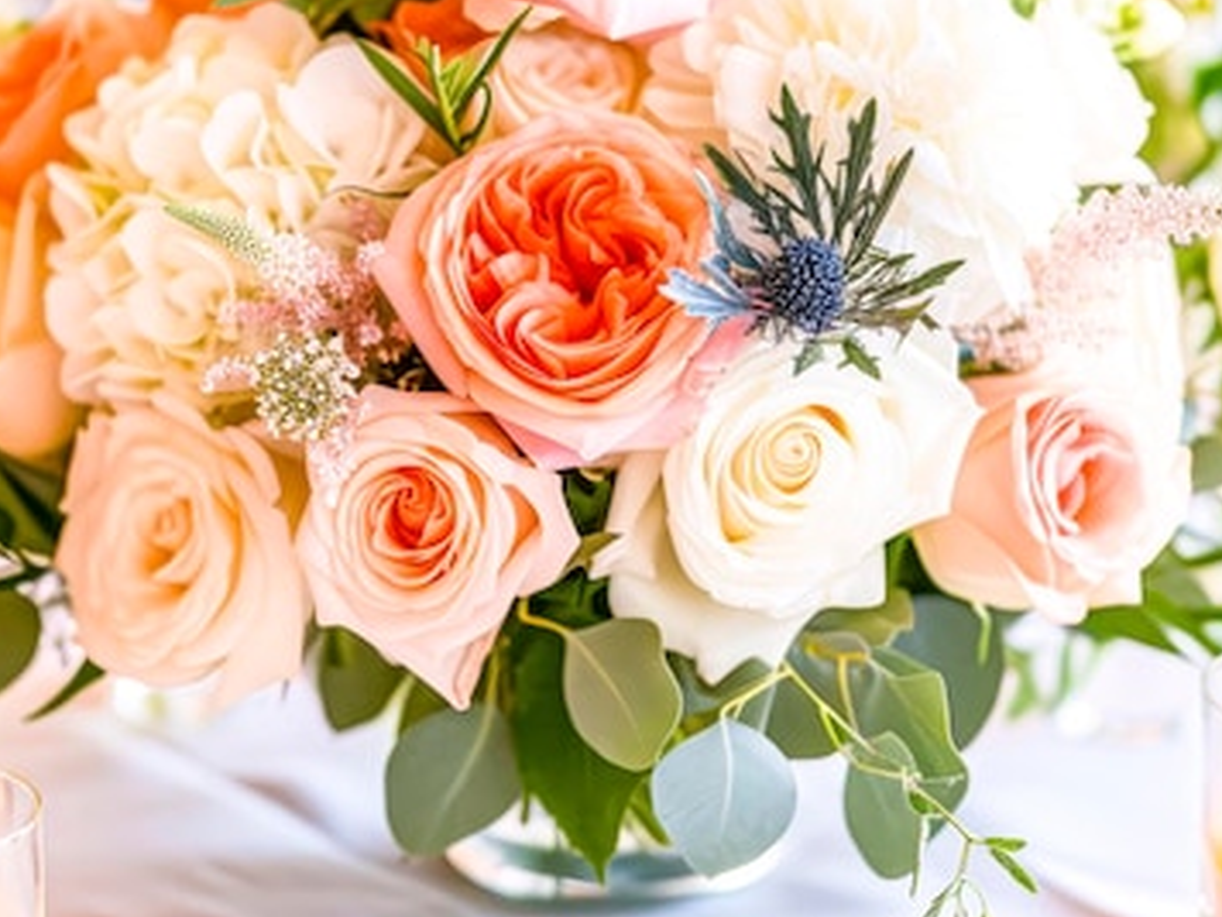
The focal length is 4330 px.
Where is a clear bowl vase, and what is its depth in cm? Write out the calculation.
Location: (571, 877)
Opposite edges: (447, 856), (763, 877)
Size in pixels = √((763 − 447)² + (877 − 856)²) = 317 px
Real size ≈ 8.6 cm
Distance from the camera = focal length × real size / size in pixels = 4330 × 8.6 / 317 = 117.5 cm
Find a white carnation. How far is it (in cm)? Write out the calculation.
Location: (925, 91)
Opposite edges: (722, 5), (1113, 176)
Size in pixels = √((1113 − 722)² + (176 − 5)²) = 427 px
Real size ≈ 10.7 cm
Distance from the camera = focal length × real size / size in pixels = 4330 × 10.7 / 427 = 108.5 cm
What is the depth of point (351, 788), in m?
1.25
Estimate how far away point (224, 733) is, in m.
1.29
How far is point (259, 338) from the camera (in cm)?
108.0
